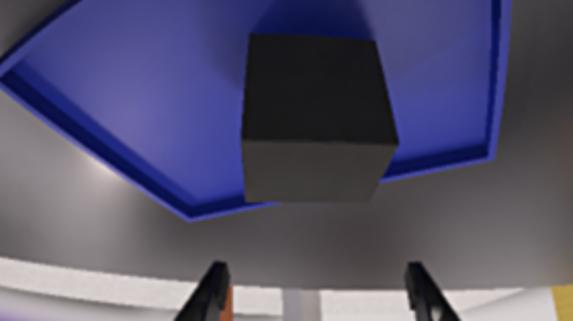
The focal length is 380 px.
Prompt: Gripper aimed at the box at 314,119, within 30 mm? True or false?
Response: false

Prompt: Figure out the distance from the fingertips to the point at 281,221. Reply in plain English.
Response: I estimate 249 mm.

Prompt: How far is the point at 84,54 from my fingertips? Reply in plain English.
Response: About 169 mm from the point at 84,54.

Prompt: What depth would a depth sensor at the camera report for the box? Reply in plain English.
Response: 154 mm from the camera.

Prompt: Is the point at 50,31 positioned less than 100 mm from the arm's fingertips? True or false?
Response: false

